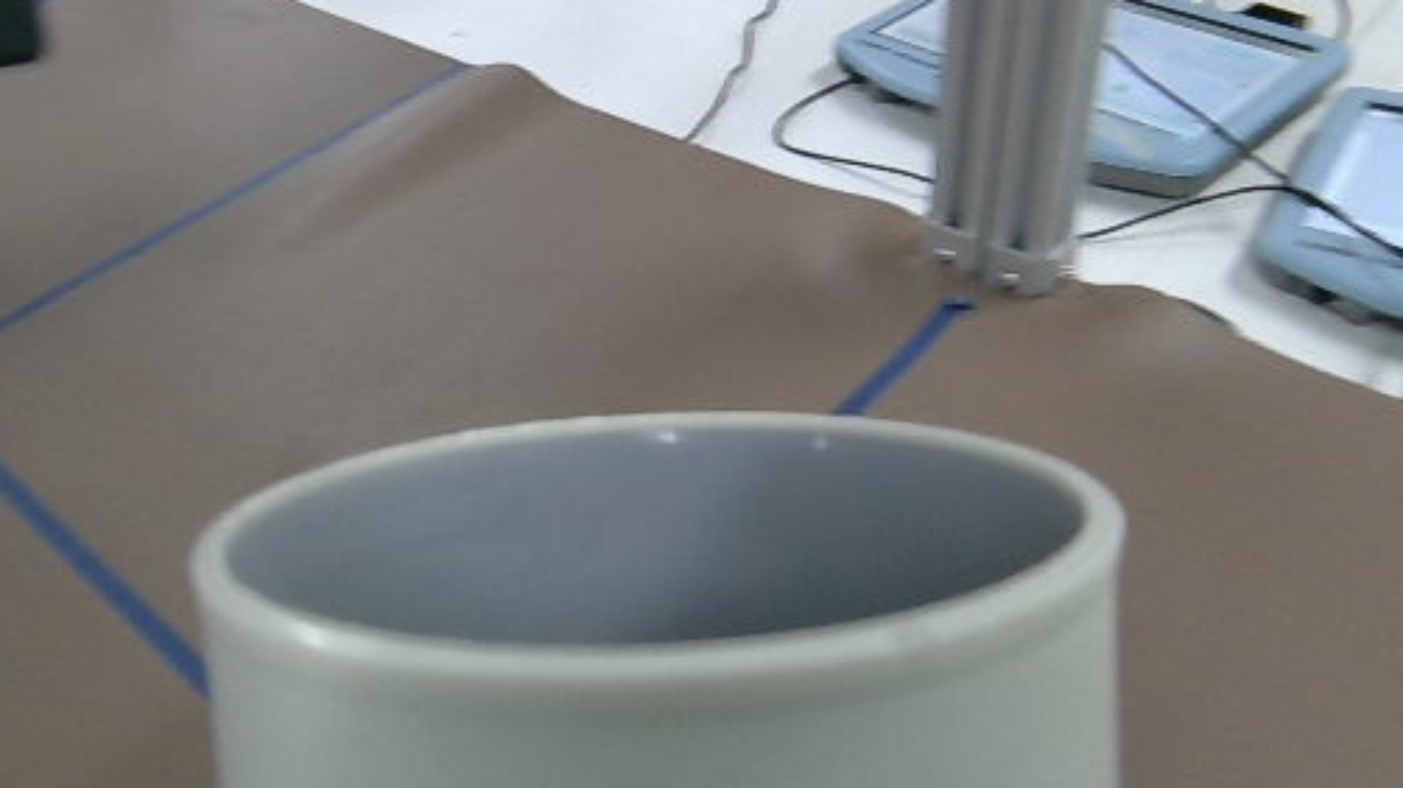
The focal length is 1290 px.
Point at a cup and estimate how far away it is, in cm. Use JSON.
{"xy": [666, 758], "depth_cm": 11.1}
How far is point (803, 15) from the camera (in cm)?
110.7
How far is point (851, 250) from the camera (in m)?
0.66
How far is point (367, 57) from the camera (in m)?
0.90
